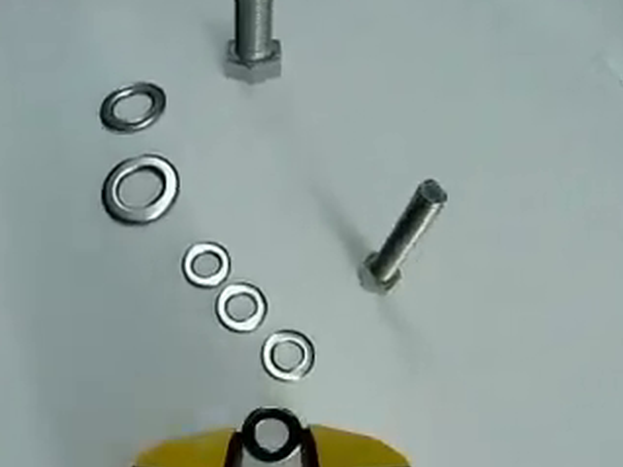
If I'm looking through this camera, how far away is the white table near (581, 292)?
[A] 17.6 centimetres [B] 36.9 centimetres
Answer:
A
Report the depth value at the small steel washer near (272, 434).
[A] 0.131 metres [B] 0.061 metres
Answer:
A
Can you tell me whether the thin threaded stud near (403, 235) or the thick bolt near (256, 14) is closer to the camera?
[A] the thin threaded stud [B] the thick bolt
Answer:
A
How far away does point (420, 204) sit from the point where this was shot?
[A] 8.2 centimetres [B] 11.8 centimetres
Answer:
B
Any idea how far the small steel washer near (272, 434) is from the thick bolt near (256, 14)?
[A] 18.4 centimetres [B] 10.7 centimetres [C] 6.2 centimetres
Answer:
A
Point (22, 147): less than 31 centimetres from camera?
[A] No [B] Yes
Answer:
B
